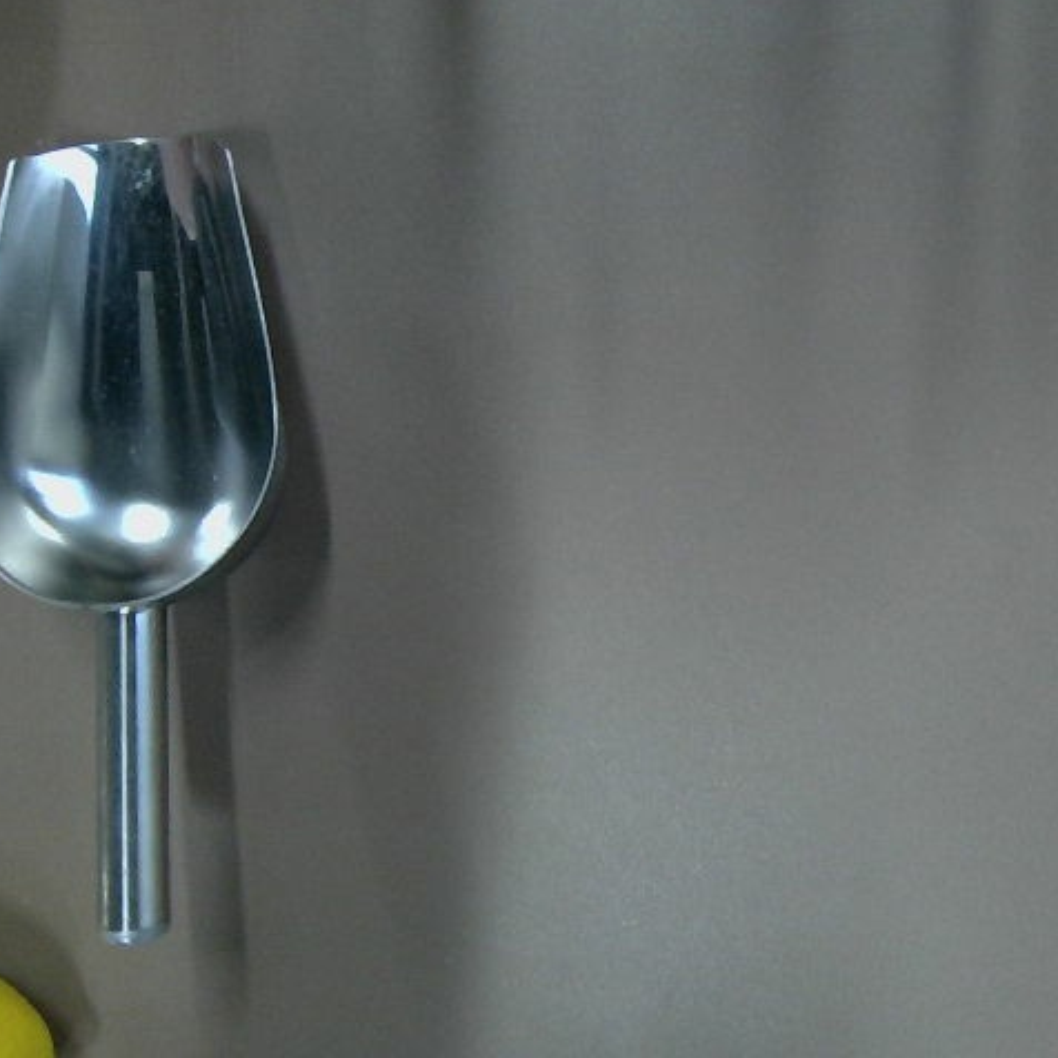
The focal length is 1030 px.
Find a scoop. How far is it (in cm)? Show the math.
Pixel: (116, 370)
Edge pixels: (103, 144), (135, 941)
Apparent span = √((135 − 103)² + (941 − 144)²) = 798 px
Physical span ≈ 23.5 cm
Depth = focal length × physical span ÷ apparent span = 1030 × 23.5 ÷ 798 = 30.3 cm
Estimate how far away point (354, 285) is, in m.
0.33
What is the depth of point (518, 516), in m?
0.33
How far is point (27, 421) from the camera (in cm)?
30.3
